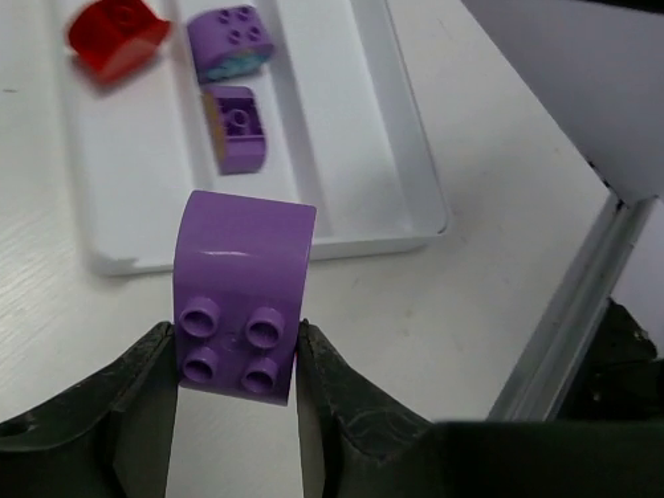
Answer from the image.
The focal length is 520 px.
1. Considering only the image's vertical axis, to reach the purple brick near 244,247, which way does the white tray near 347,154 need to move?
Down.
2. Compared with the purple brick near 244,247, is the white tray near 347,154 closer to the camera or farther from it?
Farther.
3. What horizontal direction, left or right, takes the white tray near 347,154 to the purple brick near 244,247 in this picture?
Left.
4. Is the purple brick near 244,247 wider than 20 millimetres across? Reply YES or NO.
YES.
